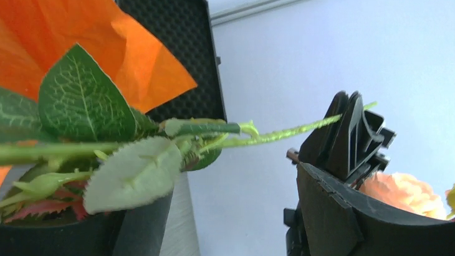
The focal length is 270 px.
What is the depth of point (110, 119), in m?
0.112
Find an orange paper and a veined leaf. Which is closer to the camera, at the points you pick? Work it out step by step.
Orange paper: pixel (34, 19), depth ≈ 17.2 cm
Veined leaf: pixel (86, 113), depth ≈ 10.9 cm
Compare the depths: 10.9 < 17.2
Closer to the camera: veined leaf
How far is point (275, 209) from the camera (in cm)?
77.2
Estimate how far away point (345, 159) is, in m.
0.243
